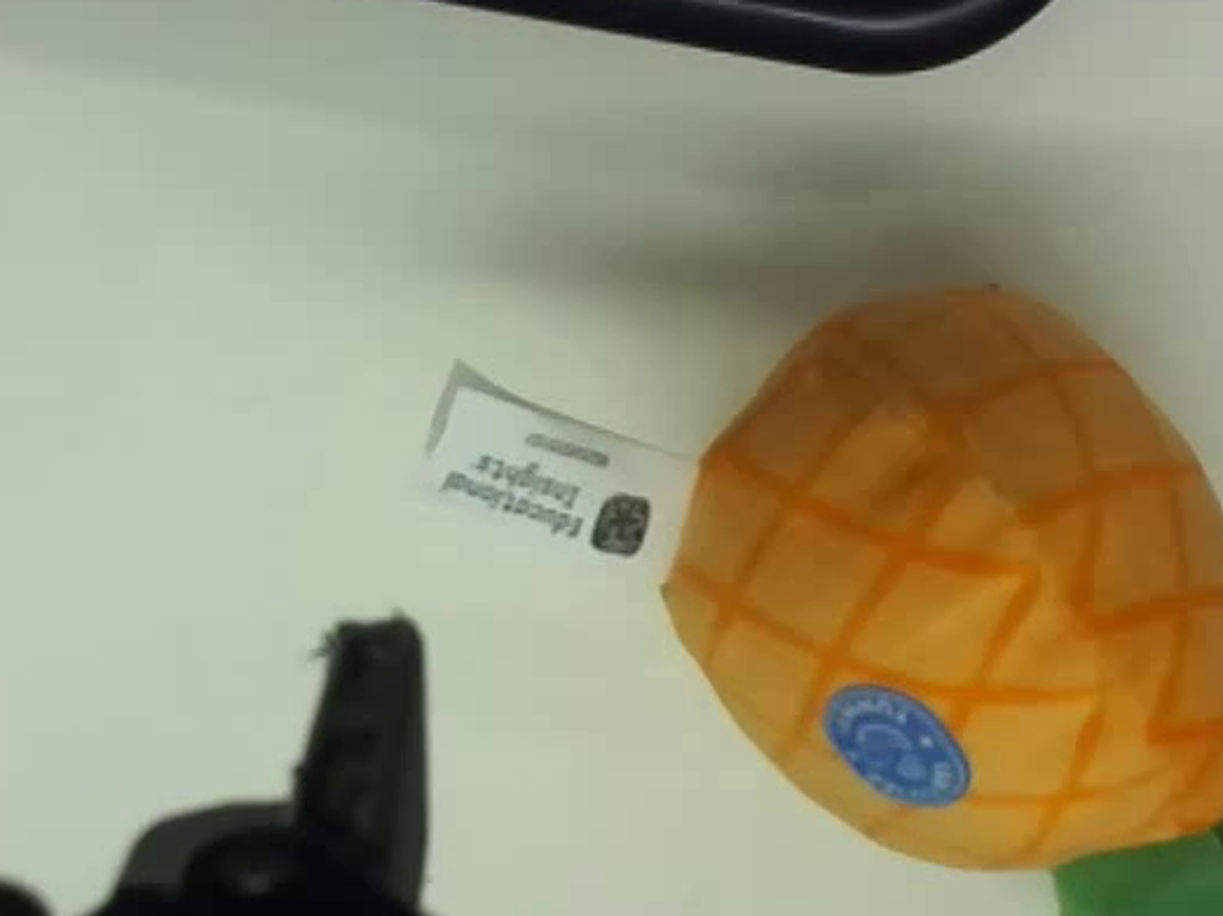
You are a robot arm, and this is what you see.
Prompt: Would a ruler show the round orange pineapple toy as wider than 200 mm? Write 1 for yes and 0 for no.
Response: 0

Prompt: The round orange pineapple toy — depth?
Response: 221 mm

